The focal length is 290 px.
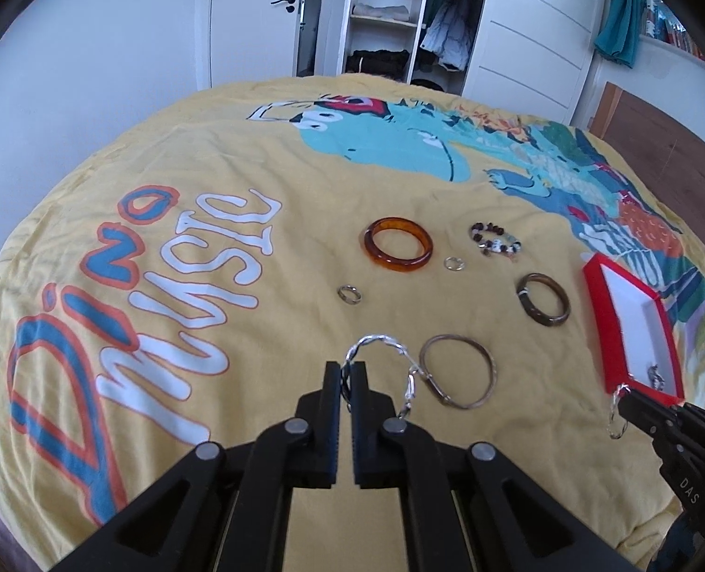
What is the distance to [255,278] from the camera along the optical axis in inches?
9.73

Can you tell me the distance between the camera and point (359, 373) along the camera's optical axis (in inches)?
4.23

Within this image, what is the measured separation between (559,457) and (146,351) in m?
0.352

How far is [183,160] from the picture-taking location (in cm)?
37.5

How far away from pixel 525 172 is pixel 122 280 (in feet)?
2.381

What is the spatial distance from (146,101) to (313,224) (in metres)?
1.890

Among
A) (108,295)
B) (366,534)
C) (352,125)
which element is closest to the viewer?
(366,534)

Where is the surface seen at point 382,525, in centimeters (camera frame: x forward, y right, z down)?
(13.1, 1.9, 14.7)

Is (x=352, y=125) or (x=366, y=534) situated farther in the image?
(x=352, y=125)

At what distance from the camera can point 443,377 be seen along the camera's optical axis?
21.5 centimetres

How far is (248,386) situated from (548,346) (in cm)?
28.4

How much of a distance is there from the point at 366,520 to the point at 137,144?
746 mm

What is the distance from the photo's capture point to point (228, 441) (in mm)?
152

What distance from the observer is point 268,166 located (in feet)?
1.233

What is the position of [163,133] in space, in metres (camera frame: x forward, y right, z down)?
(0.471, -0.416, -0.345)

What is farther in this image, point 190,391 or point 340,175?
point 340,175

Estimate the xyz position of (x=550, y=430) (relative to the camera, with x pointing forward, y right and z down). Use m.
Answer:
(0.183, 0.175, 0.124)

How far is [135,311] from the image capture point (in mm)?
194

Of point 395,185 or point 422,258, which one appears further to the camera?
point 395,185

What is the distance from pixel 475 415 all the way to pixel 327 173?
346 millimetres

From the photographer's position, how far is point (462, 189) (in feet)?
1.331

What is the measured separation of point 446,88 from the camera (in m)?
1.529

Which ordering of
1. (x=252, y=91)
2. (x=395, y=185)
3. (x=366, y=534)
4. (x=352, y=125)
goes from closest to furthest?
1. (x=366, y=534)
2. (x=395, y=185)
3. (x=352, y=125)
4. (x=252, y=91)
